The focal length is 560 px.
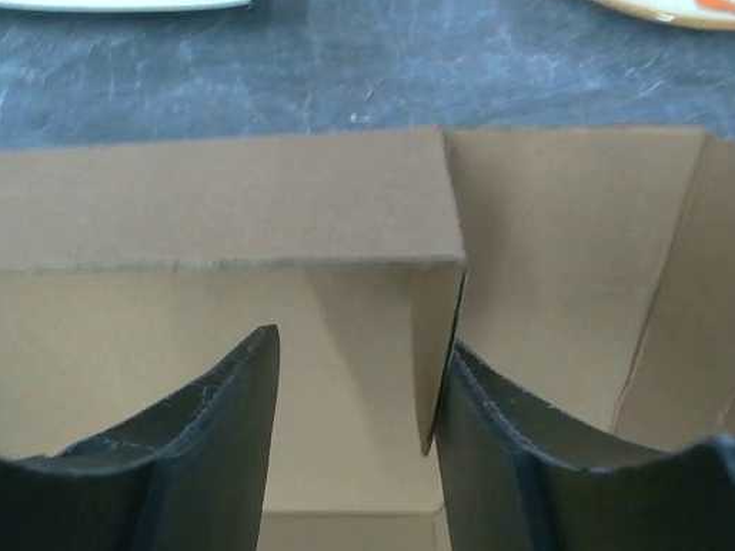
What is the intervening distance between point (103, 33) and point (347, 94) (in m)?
0.141

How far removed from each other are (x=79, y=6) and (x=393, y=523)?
286 millimetres

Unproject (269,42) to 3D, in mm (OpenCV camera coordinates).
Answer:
(-52, -124, 292)

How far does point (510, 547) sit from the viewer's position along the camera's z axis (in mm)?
73

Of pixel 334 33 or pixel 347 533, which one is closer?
pixel 347 533

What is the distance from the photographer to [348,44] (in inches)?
11.37

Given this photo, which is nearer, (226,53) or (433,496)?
(433,496)

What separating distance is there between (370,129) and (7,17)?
0.711 feet

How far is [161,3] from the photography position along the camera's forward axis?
260 mm

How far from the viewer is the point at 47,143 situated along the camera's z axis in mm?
290

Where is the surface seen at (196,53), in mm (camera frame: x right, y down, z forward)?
(-92, -119, 293)

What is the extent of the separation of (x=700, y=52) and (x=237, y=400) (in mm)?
292

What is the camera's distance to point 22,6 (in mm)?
269

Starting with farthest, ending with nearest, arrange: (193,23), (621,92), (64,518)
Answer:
(193,23) > (621,92) > (64,518)

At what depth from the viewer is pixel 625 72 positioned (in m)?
0.278

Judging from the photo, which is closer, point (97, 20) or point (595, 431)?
point (595, 431)

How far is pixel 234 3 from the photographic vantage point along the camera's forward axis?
25.3 centimetres

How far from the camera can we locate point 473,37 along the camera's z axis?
286 mm

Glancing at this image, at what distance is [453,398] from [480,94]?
0.683 ft

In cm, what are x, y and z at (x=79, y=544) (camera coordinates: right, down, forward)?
(-2.6, 2.4, 5.0)

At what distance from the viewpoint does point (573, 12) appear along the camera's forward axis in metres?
0.285

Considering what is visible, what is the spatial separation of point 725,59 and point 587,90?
0.071m

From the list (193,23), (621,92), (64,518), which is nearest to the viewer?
(64,518)
